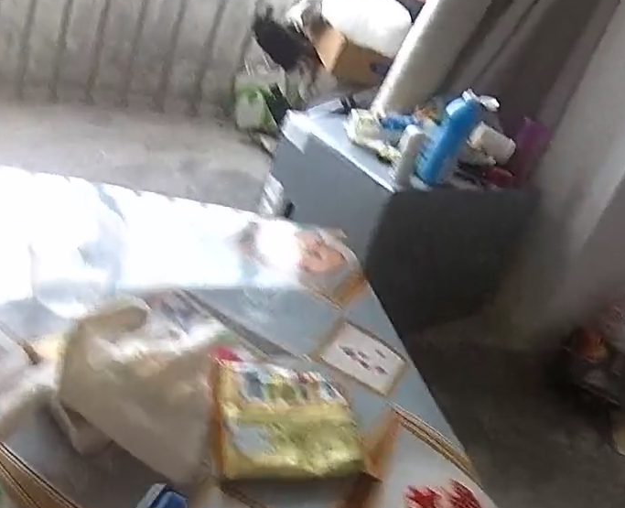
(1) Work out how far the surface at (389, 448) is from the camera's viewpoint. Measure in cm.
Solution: 36.3 centimetres
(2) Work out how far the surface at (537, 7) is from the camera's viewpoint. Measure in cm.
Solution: 125.6 centimetres
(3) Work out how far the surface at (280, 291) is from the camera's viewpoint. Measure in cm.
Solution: 48.6 centimetres
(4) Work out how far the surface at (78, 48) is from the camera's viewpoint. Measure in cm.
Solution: 194.3 centimetres
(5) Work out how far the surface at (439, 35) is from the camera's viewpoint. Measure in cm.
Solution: 128.5 centimetres
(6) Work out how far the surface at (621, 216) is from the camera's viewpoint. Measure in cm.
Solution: 125.3 centimetres
